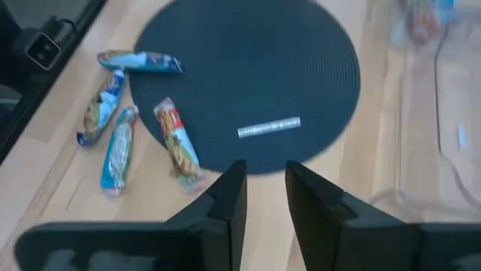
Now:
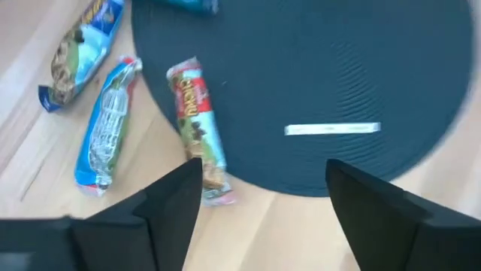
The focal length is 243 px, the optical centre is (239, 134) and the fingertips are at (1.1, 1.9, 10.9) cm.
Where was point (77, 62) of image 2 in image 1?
[99, 114]
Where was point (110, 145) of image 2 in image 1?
[122, 161]
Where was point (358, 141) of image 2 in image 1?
[288, 133]
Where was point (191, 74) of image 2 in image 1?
[167, 106]
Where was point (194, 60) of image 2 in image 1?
[168, 98]
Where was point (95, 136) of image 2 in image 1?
[113, 156]
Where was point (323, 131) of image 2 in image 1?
[262, 129]
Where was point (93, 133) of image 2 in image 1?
[111, 154]
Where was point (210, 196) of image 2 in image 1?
[190, 182]
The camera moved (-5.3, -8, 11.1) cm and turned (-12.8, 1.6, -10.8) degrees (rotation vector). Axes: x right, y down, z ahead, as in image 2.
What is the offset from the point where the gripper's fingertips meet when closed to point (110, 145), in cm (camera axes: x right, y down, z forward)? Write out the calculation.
In image 1: (122, 161)
Lens distortion: small
Without the rotation = (122, 161) rotated by (12.8, -1.6, 10.8) degrees = (114, 83)
Disparity in y = 83 - 145 = -62 px
Pixels from centre = 83 - 134 = -51 px
Depth = (focal length * move down - pixels from centre * move ahead) / disparity = (243 * (-8) - (-51) * 11.1) / (-62) = (-1944 - (-566.1)) / (-62) = -1377.9 / (-62) = 22.2 cm
Right of the camera = (x - centre x) * depth / focal length = (110 - 239) * 22.2 / 243 = -11.8 cm
Down from the camera = (y - centre y) * depth / focal length = (145 - 134) * 22.2 / 243 = 1.0 cm
From the fingertips = (right, down, depth) - fingertips = (-11.8, 1.0, 22.2) - (1.1, 1.9, 10.9) = (-12.9, -0.9, 11.3) cm
Would closing now pinch that exact spot? no
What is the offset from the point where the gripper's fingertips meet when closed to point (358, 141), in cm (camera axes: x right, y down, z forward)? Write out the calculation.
In image 1: (288, 133)
Lens distortion: small
Without the rotation = (288, 133) rotated by (12.8, -1.6, 10.8) degrees = (286, 87)
Disparity in x = 286 - 358 = -72 px
Pixels from centre = 286 - 239 = 47 px
Depth = (focal length * move right - pixels from centre * move ahead) / disparity = (243 * (-5.3) - 47 * 11.1) / (-72) = (-1287.9 - 521.7) / (-72) = -1809.6 / (-72) = 25.1 cm
Right of the camera = (x - centre x) * depth / focal length = (358 - 239) * 25.1 / 243 = 12.3 cm
Down from the camera = (y - centre y) * depth / focal length = (141 - 134) * 25.1 / 243 = 0.7 cm
From the fingertips = (right, down, depth) - fingertips = (12.3, 0.7, 25.1) - (1.1, 1.9, 10.9) = (11.2, -1.2, 14.2) cm
Would closing now pinch that exact spot? no
